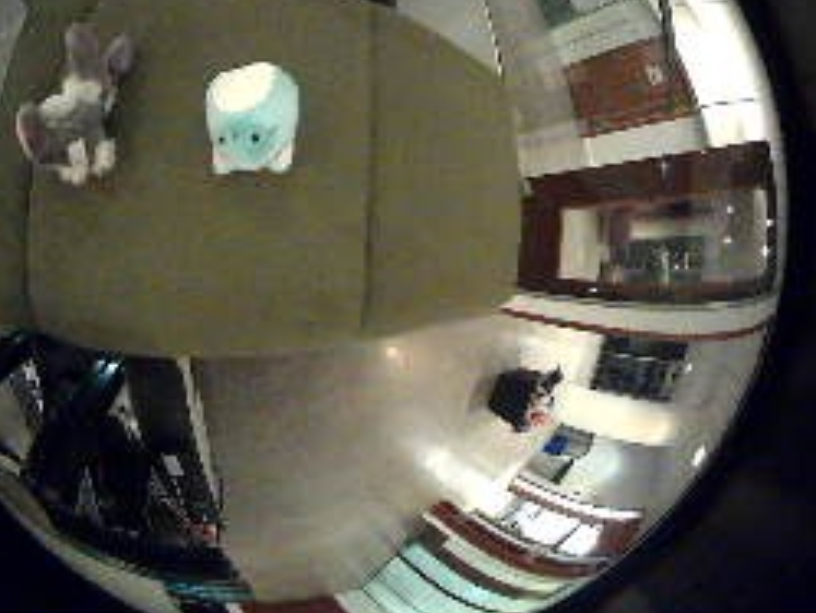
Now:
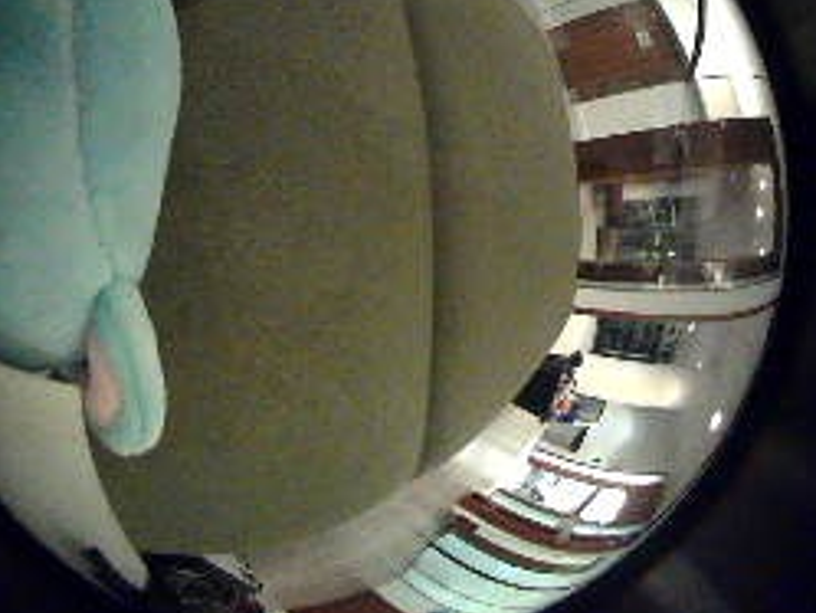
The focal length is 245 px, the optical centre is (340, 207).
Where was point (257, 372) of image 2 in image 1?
[302, 207]
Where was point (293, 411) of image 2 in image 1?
[309, 226]
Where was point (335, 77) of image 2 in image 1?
[335, 128]
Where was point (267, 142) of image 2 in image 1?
[314, 146]
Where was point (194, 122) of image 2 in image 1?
[296, 138]
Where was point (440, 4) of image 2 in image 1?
[392, 88]
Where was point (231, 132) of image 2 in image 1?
[305, 142]
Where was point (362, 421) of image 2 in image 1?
[331, 246]
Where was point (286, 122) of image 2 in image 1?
[319, 141]
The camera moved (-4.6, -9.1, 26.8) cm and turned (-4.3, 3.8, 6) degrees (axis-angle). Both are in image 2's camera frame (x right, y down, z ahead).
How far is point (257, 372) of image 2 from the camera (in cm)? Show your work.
In image 1: (302, 207)
Lens distortion: too large to triangulate
Estimated depth ≈ 8.9 cm
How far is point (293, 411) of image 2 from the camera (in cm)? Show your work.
In image 1: (309, 226)
Lens distortion: too large to triangulate
Estimated depth ≈ 9.5 cm
